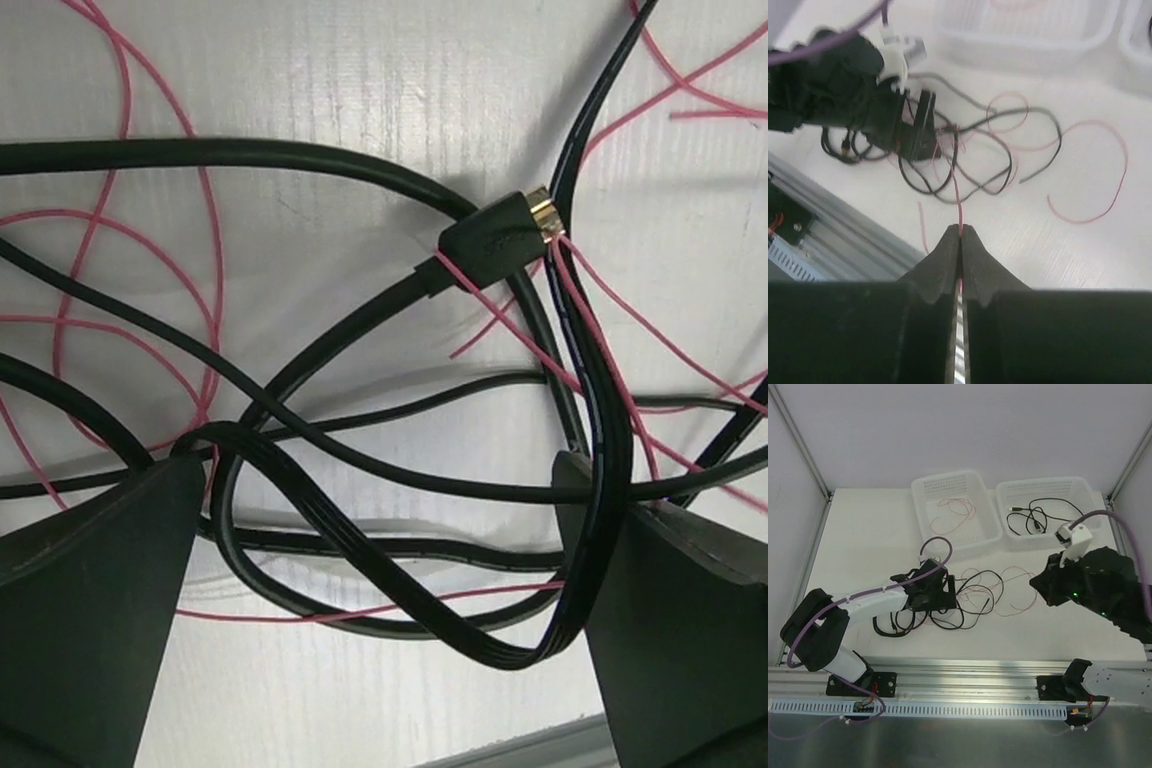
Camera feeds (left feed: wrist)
> Which is at a greater distance from the camera, the spot at (2, 386) or the spot at (22, 592)?
spot at (2, 386)
> Depth reading at the gold-tipped black plug @ (503, 237)? I need it in centimeters.
13.1
> How far is the spot at (626, 56) away from the gold-tipped black plug @ (503, 237)? I need it in centimeters.
5.5
> How far back from the lens is the spot at (626, 56)? I need it in centimeters.
14.3
> Is the distance from the camera to the spot at (40, 33) smaller than the distance from the camera to the spot at (396, 669)? Reply YES or NO.
YES
> What distance is the spot at (290, 23) from the camera at? I need it in centimeters.
12.7
> distance camera the spot at (214, 261)
I need it in centimeters.
14.1
> The spot at (290, 23) and the spot at (2, 386): distance? I need it in centimeters.
9.9
